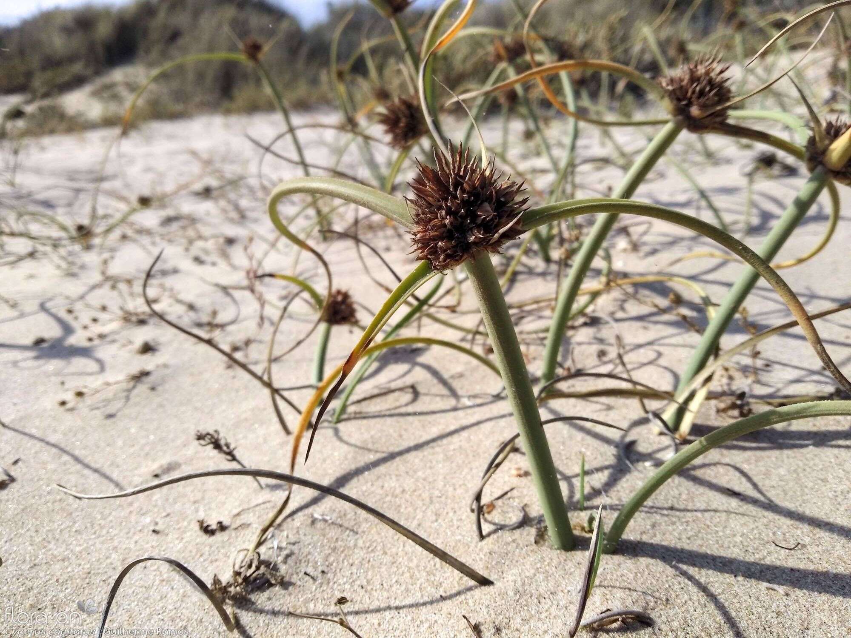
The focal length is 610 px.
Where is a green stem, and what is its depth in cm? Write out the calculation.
Location: (521, 396)
Edge pixels: (477, 256), (566, 547)
Apparent size = √((566 − 477)² + (547 − 256)²) = 304 px
Actual size ≈ 8.2 cm
Depth = focal length × actual size / apparent size = 610 × 8.2 / 304 = 16.5 cm
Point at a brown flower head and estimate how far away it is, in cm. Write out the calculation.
Location: (462, 210)
Edge pixels: (411, 240), (515, 182)
Apparent size = √((515 − 411)² + (240 − 182)²) = 119 px
Actual size ≈ 2.7 cm
Depth = focal length × actual size / apparent size = 610 × 2.7 / 119 = 13.8 cm
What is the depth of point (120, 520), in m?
0.24
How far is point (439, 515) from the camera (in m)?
0.23
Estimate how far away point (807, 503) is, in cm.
20.7
